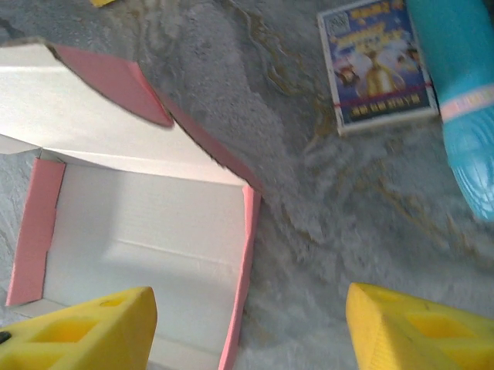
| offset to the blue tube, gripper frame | 11.4 cm to the right, 7.9 cm up, 11.6 cm forward. |
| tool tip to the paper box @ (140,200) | 19.0 cm. |
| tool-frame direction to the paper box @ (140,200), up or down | Down. |
